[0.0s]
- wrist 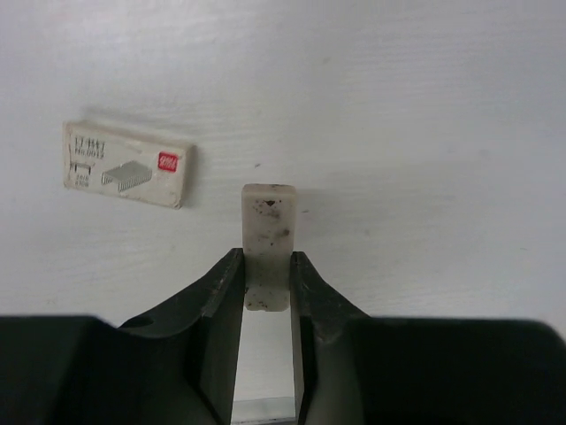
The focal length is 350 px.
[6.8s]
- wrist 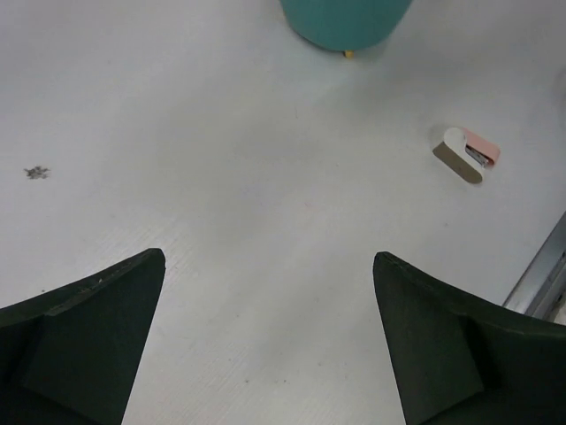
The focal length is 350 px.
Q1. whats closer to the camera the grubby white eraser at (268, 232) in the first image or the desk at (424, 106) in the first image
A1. The grubby white eraser

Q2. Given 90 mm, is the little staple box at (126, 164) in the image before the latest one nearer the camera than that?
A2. No

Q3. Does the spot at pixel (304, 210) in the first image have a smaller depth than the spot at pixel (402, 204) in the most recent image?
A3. Yes

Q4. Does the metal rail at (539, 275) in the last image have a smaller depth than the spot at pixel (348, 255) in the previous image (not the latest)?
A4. No

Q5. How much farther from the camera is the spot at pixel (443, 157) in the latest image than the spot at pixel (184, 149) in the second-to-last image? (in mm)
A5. 215 mm

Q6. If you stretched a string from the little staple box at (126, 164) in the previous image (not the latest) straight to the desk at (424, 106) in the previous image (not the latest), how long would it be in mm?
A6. Roughly 143 mm

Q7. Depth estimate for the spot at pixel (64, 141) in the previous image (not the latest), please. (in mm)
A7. Roughly 151 mm

